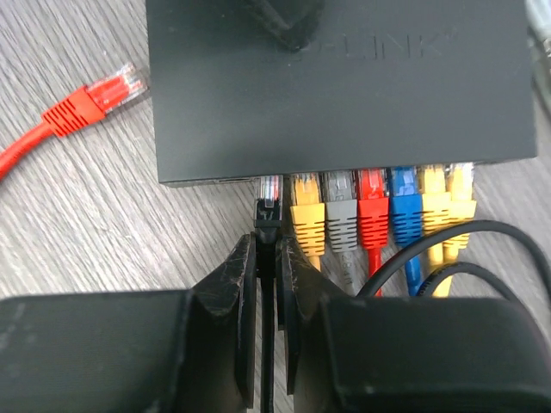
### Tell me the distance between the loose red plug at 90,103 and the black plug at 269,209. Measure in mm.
84 millimetres.

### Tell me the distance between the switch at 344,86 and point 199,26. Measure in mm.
60 millimetres.

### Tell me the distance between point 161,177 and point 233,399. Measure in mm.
82 millimetres.

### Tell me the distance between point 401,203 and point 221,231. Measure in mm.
79 millimetres.

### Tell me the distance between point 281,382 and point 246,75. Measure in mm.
134 millimetres.

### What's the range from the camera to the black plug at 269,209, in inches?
5 inches.

